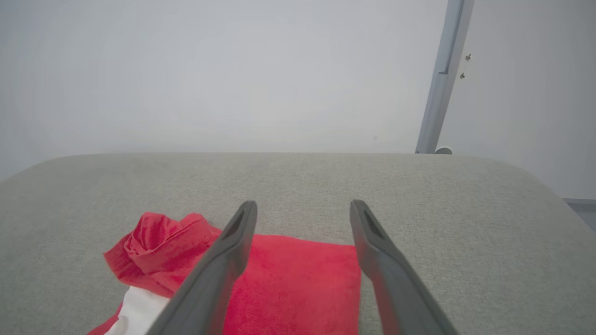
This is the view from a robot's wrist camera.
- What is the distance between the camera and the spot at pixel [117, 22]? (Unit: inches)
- Around 19.8 in.
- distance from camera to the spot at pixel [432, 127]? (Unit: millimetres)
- Around 574 mm.
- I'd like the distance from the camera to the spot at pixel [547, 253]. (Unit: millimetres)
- Around 220 mm.
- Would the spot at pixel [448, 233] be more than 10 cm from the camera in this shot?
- Yes.
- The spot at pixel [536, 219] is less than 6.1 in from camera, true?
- No.
